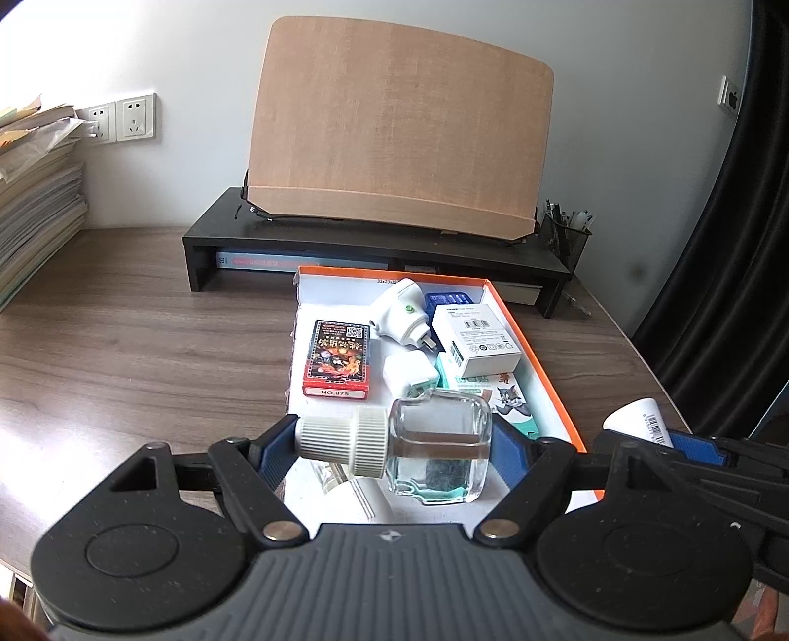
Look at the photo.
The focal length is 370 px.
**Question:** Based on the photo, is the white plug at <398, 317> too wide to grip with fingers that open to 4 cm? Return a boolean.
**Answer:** true

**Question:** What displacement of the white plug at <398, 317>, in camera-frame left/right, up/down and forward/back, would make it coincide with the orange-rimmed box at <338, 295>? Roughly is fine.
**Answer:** 7 cm left, 3 cm up and 5 cm forward

